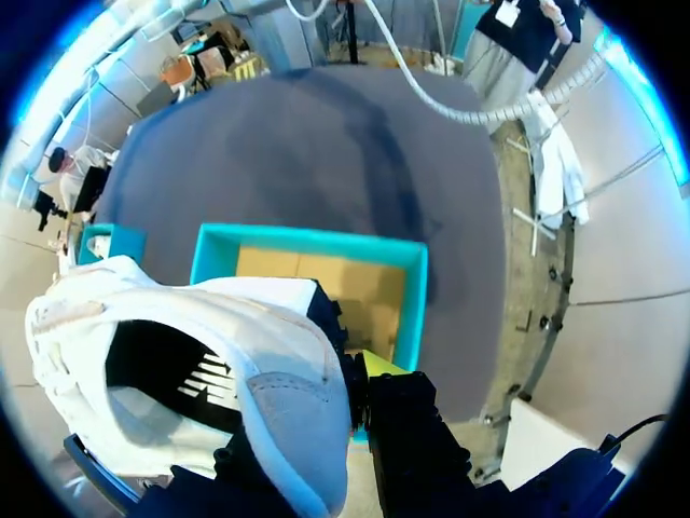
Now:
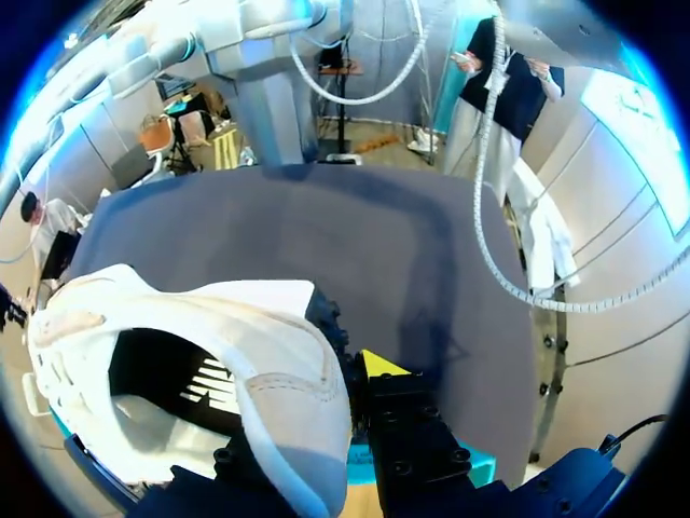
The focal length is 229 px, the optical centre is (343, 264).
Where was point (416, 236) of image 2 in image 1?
[388, 106]
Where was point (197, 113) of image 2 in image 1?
[215, 49]
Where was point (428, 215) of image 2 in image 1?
[401, 95]
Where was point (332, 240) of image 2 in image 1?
[320, 109]
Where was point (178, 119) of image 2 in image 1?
[197, 56]
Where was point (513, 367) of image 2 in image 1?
[476, 215]
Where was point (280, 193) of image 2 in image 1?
[286, 86]
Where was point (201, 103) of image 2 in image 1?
[218, 40]
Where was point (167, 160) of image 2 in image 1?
[190, 92]
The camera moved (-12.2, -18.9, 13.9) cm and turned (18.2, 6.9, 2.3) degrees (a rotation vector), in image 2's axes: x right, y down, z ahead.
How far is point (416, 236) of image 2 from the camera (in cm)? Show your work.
Match in image 1: (388, 106)
Lens distortion: too large to triangulate
Estimated depth ≈ 48.4 cm
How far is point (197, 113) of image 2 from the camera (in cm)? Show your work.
Match in image 1: (215, 49)
Lens distortion: too large to triangulate
Estimated depth ≈ 167.7 cm
